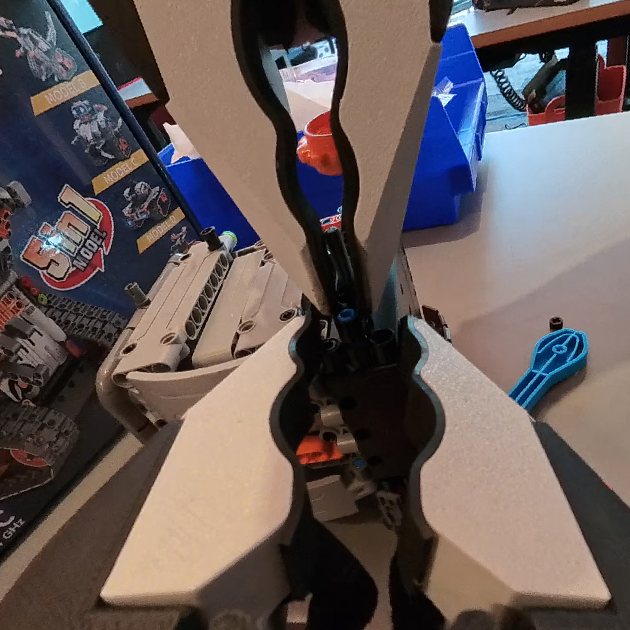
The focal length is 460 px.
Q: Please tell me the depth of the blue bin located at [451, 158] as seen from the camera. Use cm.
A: 35.3 centimetres
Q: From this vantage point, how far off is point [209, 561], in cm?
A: 6.4 centimetres
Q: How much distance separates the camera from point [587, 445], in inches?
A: 7.7 inches
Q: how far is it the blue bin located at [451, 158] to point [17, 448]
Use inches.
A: 13.5 inches
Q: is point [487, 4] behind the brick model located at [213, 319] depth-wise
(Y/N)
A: Y
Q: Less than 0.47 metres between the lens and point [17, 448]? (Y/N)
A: Y
